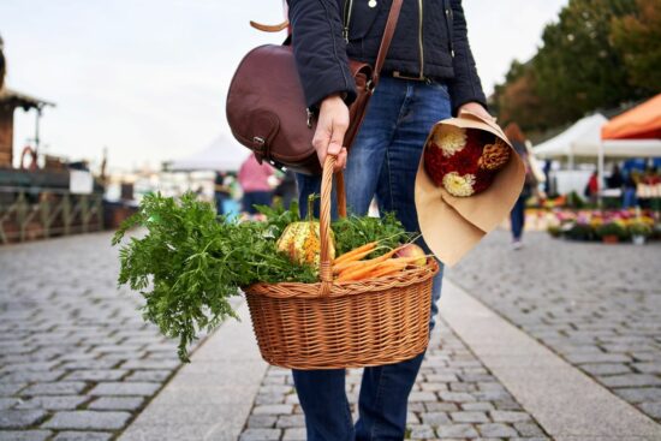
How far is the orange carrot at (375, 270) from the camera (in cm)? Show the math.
Opposite edges: (336, 277), (406, 263)
Actual span ~ 18.2 cm
Span in the image = sqrt((406 - 336)**2 + (277 - 263)**2) = 71 px
Focal length ~ 670 px
Depth = focal length * actual span / span in the image = 670 * 18.2 / 71 = 171.7 cm
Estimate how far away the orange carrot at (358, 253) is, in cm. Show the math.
Opposite edges: (333, 262), (377, 244)
Actual span ~ 12.5 cm
Span in the image = sqrt((377 - 333)**2 + (262 - 244)**2) = 48 px
Depth = focal length * actual span / span in the image = 670 * 12.5 / 48 = 174.5 cm
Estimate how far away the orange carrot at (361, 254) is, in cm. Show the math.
Opposite edges: (332, 267), (395, 249)
Actual span ~ 16.8 cm
Span in the image = sqrt((395 - 332)**2 + (267 - 249)**2) = 66 px
Depth = focal length * actual span / span in the image = 670 * 16.8 / 66 = 170.5 cm
